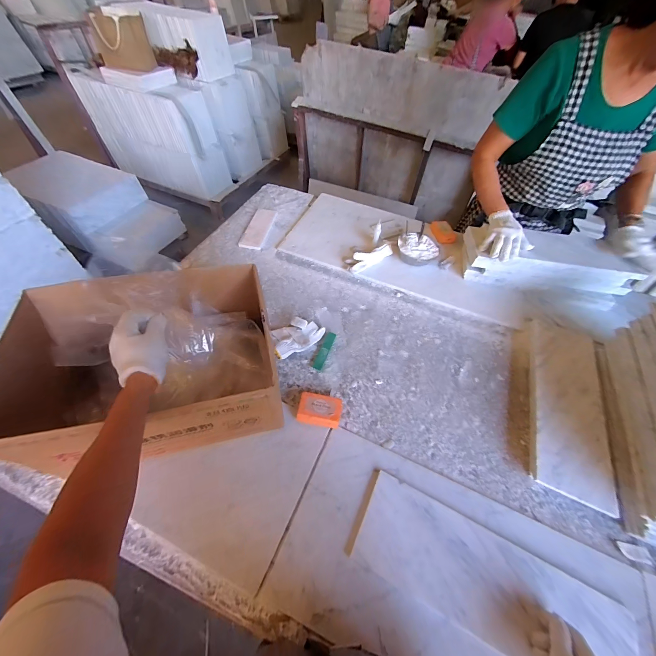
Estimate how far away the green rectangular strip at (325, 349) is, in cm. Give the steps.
Edges: (332, 332), (315, 369)
Actual size ≈ 10.7 cm
Apparent size = sqrt((332 - 315)^2 + (369 - 332)^2) = 41 px
Focal length ≈ 290 px
Distance from the camera = focal length * actual size / apparent size = 290 * 10.7 / 41 = 75.7 cm
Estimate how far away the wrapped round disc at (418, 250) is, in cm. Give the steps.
Edges: (397, 249), (439, 249)
Actual size ≈ 14.3 cm
Apparent size = 439 - 397 = 42 px
Distance from the camera = focal length * actual size / apparent size = 290 * 14.3 / 42 = 98.7 cm
